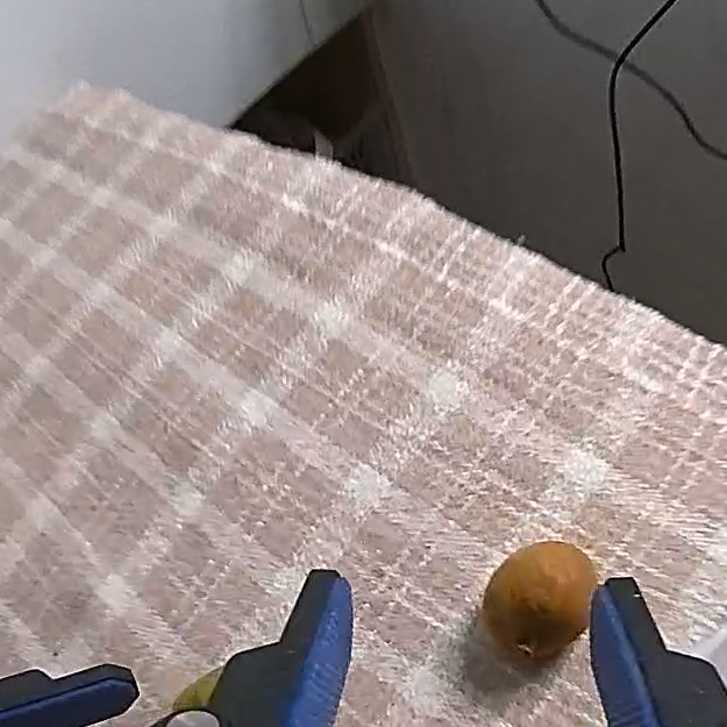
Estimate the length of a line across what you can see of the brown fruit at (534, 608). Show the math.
Real size ~ 2.9 cm
Edge pixels: (524, 655), (551, 541)
Apparent size = sqrt((551 - 524)**2 + (655 - 541)**2) = 117 px
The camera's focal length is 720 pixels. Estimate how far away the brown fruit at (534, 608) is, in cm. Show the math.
Depth = focal length * real size / apparent size = 720 * 2.9 / 117 = 17.8 cm
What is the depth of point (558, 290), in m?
0.235
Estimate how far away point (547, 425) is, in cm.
21.1
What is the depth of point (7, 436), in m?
0.236
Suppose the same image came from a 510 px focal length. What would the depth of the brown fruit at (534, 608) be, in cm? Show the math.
Depth = focal length * real size / apparent size = 510 * 2.9 / 117 = 12.6 cm
